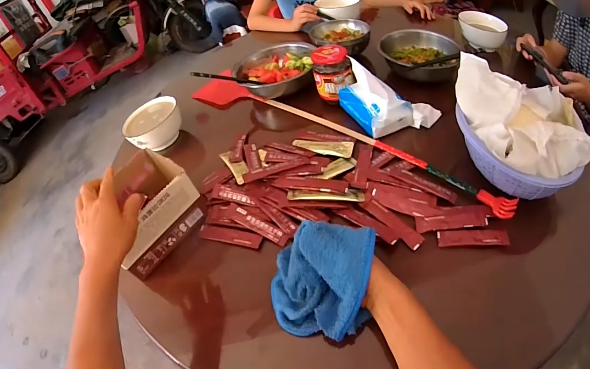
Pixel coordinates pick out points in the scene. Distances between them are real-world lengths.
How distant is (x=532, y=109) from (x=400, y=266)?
31.9cm

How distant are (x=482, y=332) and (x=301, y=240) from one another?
0.289m

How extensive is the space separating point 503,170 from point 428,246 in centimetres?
15.6

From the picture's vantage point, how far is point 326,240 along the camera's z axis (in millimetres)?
378

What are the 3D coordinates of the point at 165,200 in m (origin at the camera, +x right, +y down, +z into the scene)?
(-0.193, 0.022, 0.474)

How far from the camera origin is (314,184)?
1.697ft

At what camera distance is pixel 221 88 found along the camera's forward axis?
83.5 cm

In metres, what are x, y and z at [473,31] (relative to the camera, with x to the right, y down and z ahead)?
(0.481, -0.409, 0.722)

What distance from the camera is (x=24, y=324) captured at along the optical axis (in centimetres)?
122.1

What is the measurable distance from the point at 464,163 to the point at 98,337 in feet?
2.072

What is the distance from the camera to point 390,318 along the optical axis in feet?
1.121

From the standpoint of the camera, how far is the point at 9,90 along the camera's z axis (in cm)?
192.6

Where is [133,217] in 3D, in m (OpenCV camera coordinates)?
(-0.193, 0.036, 0.369)

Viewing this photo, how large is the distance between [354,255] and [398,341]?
0.358ft

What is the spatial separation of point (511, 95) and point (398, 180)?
237 mm

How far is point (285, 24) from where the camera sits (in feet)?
3.228

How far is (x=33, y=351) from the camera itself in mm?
1107

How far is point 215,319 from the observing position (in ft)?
1.869
